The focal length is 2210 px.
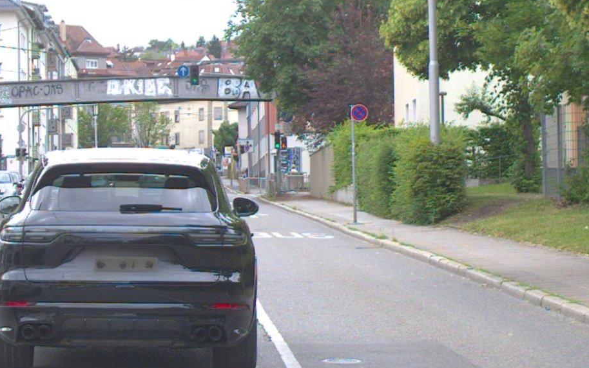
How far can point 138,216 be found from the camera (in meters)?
15.1

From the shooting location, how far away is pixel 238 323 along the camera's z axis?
15286mm

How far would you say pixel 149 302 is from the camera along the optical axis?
1502 centimetres

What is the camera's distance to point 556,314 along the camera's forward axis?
75.8 ft

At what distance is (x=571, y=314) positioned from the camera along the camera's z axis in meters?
23.1

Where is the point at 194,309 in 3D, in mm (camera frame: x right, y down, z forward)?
(-684, 854, 15098)

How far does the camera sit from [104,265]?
1508 centimetres

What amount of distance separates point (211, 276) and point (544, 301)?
10662 millimetres

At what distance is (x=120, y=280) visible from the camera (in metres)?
15.0

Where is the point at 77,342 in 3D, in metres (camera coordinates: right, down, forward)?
(-1.49, 1.09, 15.15)

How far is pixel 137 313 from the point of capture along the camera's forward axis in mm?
15063

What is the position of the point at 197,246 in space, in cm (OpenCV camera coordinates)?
(-67, 43, 1519)

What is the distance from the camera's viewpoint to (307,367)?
56.4 feet
